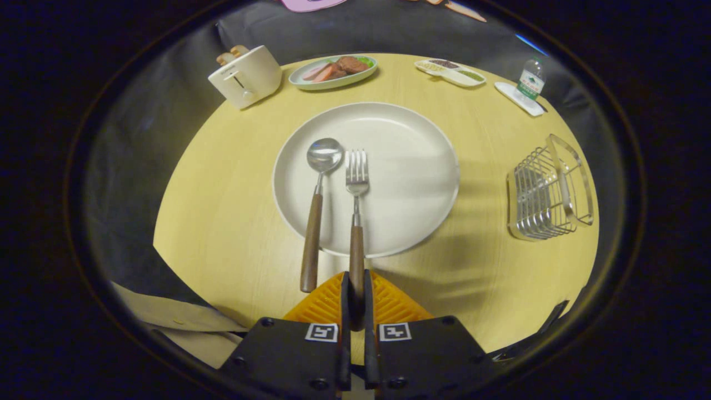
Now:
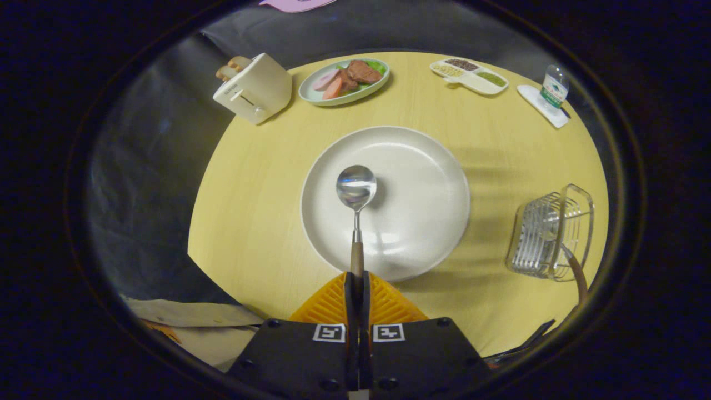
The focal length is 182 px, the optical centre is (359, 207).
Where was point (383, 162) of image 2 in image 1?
[366, 135]
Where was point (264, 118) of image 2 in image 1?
[250, 102]
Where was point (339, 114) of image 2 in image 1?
[324, 98]
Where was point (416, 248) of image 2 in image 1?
[404, 220]
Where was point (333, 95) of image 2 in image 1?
[321, 80]
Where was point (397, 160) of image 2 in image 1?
[381, 133]
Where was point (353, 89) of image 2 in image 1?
[341, 76]
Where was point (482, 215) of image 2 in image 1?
[469, 186]
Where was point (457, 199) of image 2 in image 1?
[443, 166]
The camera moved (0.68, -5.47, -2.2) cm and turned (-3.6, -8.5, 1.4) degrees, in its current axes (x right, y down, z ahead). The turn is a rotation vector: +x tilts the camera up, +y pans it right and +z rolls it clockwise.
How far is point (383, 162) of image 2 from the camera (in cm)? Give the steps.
In image 1: (366, 135)
Lens distortion: too large to triangulate
Depth ≈ 23.4 cm
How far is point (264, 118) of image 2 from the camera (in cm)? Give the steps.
In image 1: (250, 102)
Lens distortion: too large to triangulate
Depth ≈ 33.8 cm
